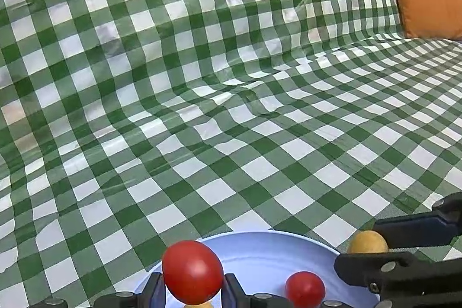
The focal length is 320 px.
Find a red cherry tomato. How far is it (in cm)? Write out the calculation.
Location: (193, 272)
Edges: (172, 244), (210, 298)
Size in the image = √((210 − 172)² + (298 − 244)²) = 66 px
Actual size ≈ 3.2 cm
Depth = focal length × actual size / size in the image = 320 × 3.2 / 66 = 15.5 cm
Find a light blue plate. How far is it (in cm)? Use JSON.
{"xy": [262, 258], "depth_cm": 27.2}
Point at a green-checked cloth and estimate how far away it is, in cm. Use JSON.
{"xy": [79, 94], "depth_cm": 47.8}
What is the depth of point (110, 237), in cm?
33.1
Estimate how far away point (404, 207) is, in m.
0.294
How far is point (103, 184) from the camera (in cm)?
40.2
